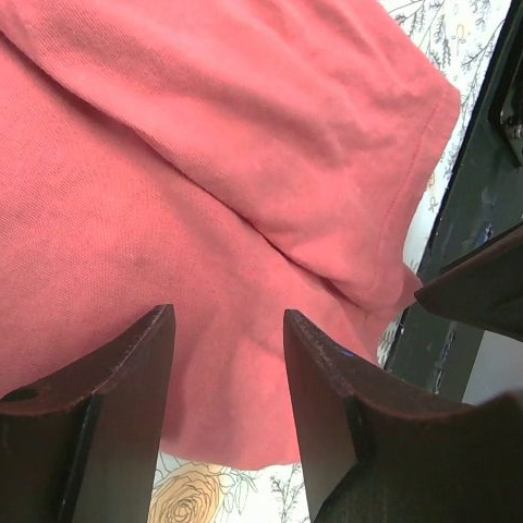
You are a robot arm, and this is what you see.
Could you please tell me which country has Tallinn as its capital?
Estonia
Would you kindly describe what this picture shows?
A coral-red cloth lies on a white floral-patterned surface, with dark gripper fingers at the bottom and another dark pointed part at the right.
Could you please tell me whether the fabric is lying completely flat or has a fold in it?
The fabric has a fold running diagonally across it.
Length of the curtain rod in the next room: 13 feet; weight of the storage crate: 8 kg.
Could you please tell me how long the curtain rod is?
13 feet
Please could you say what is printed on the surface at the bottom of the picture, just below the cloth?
A flower with leafy sprigs
Distance from the end of the fingers to the point at (163, 163), please. Answer in centimeters. Leave out the unit.
5.7
